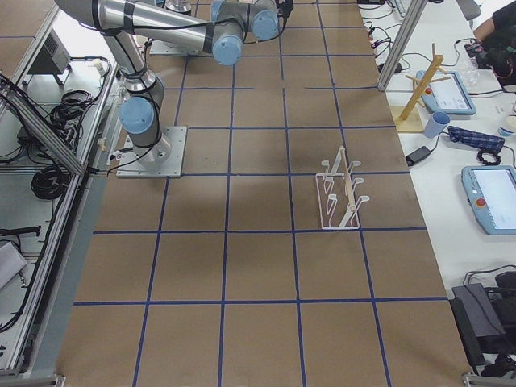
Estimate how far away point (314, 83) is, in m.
1.439
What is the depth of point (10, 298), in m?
1.573
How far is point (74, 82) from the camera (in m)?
2.408
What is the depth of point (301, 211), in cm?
109.8
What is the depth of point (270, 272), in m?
0.992
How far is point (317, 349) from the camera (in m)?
0.877
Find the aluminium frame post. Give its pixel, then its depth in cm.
(413, 15), 110.3 cm
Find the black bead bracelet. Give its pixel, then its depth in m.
(484, 156), 1.305 m
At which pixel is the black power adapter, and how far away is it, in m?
(424, 151), 1.298 m
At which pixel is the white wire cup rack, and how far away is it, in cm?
(339, 204), 111.0 cm
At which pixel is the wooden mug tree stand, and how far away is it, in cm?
(409, 120), 139.4 cm
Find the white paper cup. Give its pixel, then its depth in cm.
(505, 132), 133.3 cm
